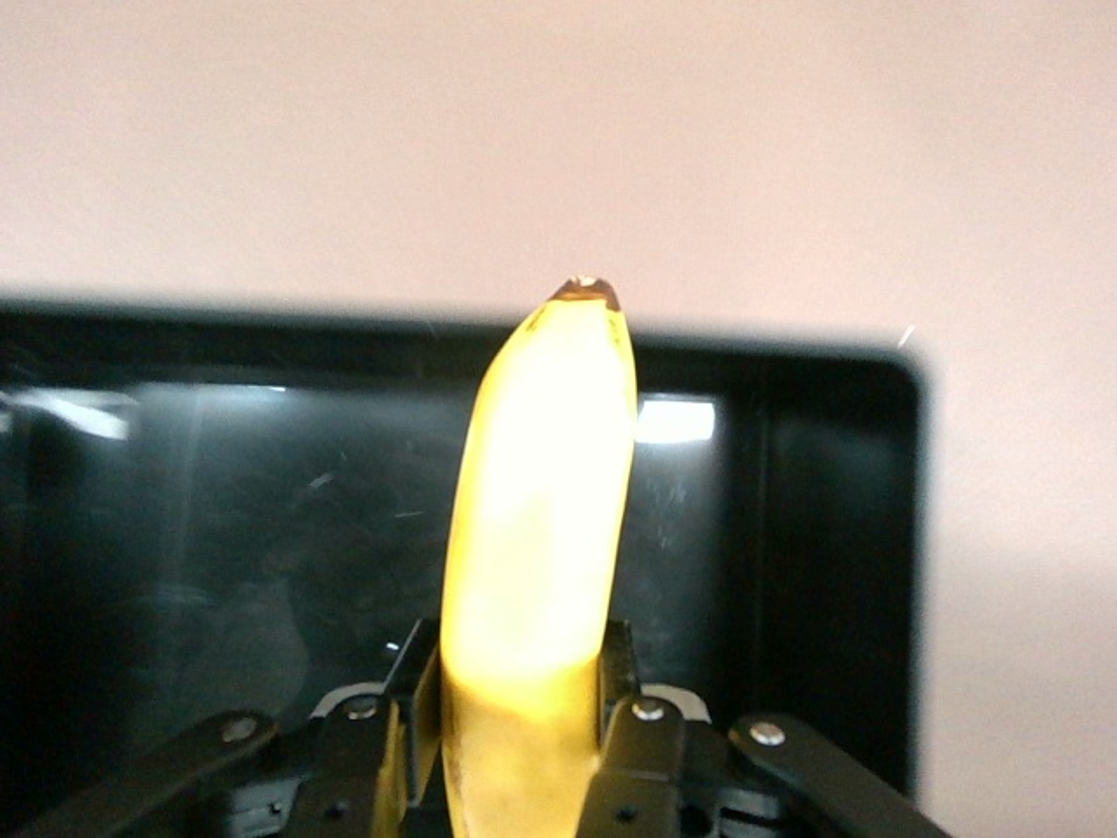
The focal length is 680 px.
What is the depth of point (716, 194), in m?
0.284
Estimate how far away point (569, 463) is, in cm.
13.1
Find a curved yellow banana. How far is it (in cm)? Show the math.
Location: (552, 428)
Endpoints: (448, 549), (613, 568)
Size in pixels = sqrt((613 - 448)^2 + (568 - 549)^2) = 166 px
Physical size: about 3.4 cm
Depth = focal length * physical size / size in pixels = 680 * 3.4 / 166 = 13.9 cm
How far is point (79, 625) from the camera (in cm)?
25.7
